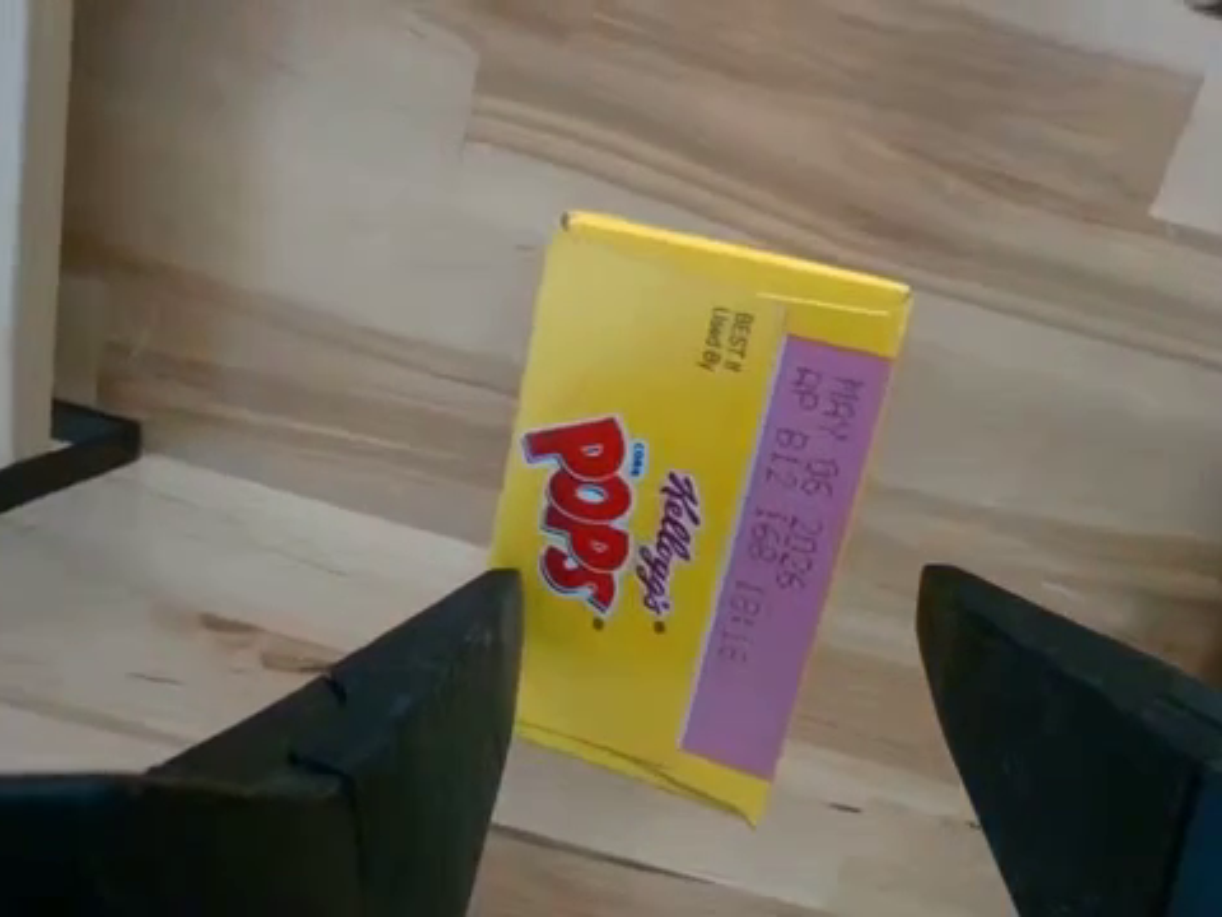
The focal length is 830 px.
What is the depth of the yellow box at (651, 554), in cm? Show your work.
True size ~ 7.0 cm
Endpoints: (593, 759), (739, 247)
Size in pixels = sqrt((739 - 593)**2 + (759 - 247)**2) = 532 px
Distance = focal length * true size / size in pixels = 830 * 7.0 / 532 = 10.9 cm
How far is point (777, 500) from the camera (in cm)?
10.1
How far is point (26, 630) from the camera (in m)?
0.252
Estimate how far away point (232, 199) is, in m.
0.216
